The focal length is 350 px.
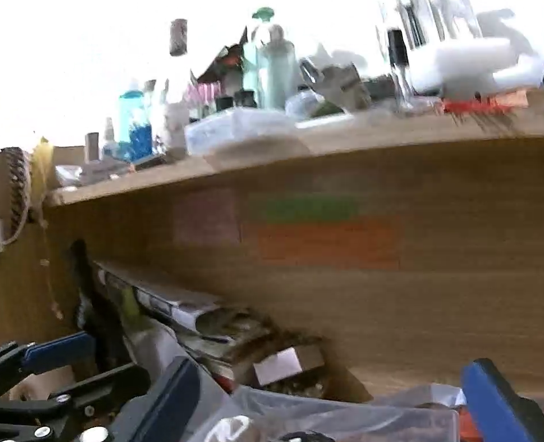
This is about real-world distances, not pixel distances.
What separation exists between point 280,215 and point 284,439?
29.5cm

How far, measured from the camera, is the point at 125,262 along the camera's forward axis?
61.4 centimetres

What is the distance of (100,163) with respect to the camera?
415 millimetres

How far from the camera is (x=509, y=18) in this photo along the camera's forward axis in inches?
12.22

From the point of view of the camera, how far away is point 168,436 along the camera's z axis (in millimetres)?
75

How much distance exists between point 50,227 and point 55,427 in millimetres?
464

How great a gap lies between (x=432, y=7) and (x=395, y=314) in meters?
0.381

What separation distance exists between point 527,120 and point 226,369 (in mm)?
441

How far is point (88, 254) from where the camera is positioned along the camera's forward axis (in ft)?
1.796

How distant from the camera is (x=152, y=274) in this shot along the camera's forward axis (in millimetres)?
595

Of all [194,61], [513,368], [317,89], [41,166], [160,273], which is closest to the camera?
[317,89]

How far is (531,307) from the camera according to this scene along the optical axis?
1.062ft

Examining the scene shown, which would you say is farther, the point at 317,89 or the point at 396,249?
the point at 396,249

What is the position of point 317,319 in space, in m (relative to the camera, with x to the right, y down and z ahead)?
(0.063, 0.139, 0.486)

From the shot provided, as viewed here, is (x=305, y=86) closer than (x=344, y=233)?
Yes

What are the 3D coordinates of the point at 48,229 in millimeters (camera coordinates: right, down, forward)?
(-354, 0, 477)

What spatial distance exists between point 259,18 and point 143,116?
0.192 m

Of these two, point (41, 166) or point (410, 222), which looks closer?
point (410, 222)

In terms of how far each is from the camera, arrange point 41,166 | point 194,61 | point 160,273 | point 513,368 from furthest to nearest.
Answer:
point 160,273 > point 194,61 > point 41,166 > point 513,368

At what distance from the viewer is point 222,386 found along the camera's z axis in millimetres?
450

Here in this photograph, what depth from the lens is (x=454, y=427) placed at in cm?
26.5

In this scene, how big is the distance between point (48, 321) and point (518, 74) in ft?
2.083

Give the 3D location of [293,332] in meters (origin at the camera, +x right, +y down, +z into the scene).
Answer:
(0.029, 0.160, 0.494)
